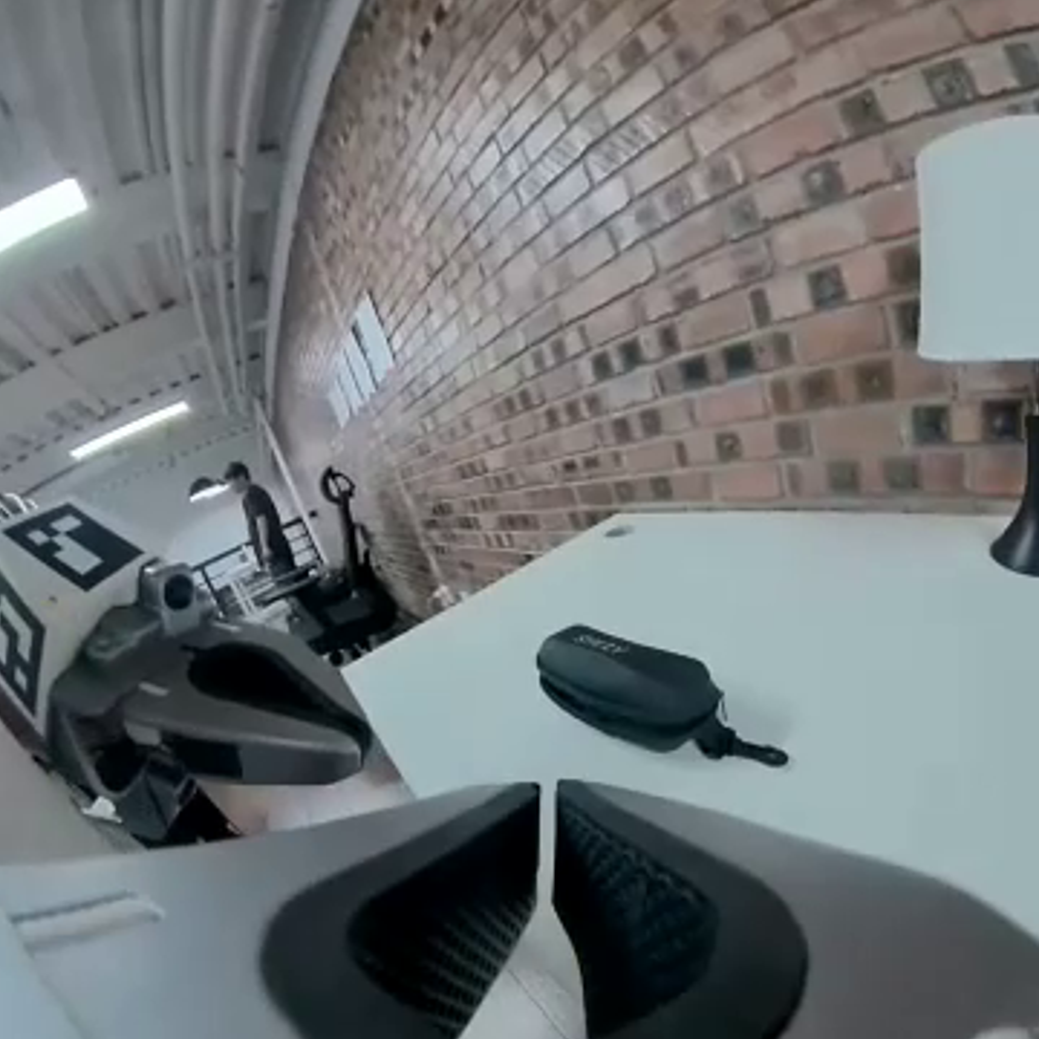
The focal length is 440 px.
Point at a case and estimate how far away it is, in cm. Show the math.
Position in the image: (630, 685)
Endpoints: (649, 750), (678, 653)
Size in pixels = √((678 − 649)² + (750 − 653)²) = 101 px
Physical size ≈ 6.8 cm
Distance = focal length × physical size ÷ size in pixels = 440 × 6.8 ÷ 101 = 29.6 cm
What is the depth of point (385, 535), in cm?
254.4
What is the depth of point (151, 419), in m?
2.918
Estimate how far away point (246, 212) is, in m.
1.602
